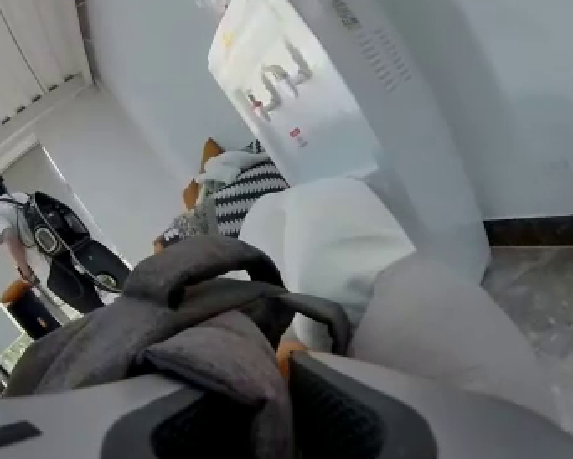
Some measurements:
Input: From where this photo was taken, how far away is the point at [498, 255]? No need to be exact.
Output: I'd estimate 588 mm.
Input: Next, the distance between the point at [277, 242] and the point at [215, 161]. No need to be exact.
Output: Best guess: 695 mm.
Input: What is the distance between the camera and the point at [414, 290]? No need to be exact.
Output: 180 mm.
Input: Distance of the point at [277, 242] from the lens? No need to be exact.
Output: Estimated at 437 mm.
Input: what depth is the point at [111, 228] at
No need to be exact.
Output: 2702 mm.
